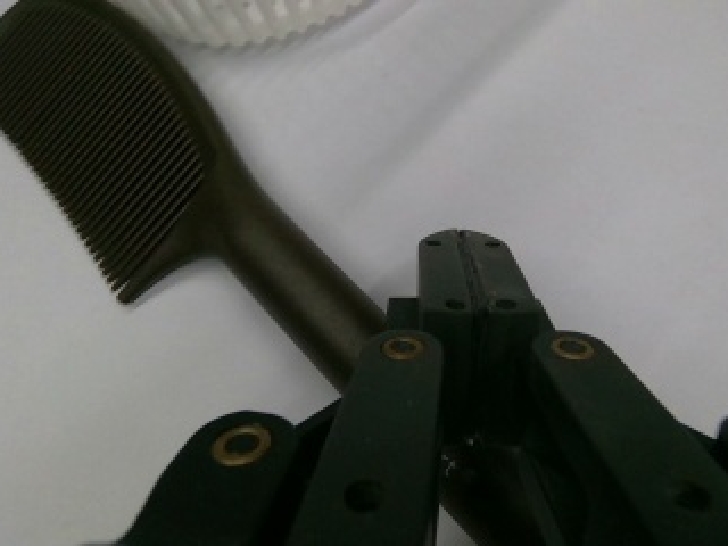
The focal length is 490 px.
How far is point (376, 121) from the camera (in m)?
0.138
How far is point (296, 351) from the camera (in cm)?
11.6
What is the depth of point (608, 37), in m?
0.144
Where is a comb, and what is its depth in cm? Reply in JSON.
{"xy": [89, 96], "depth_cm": 14.0}
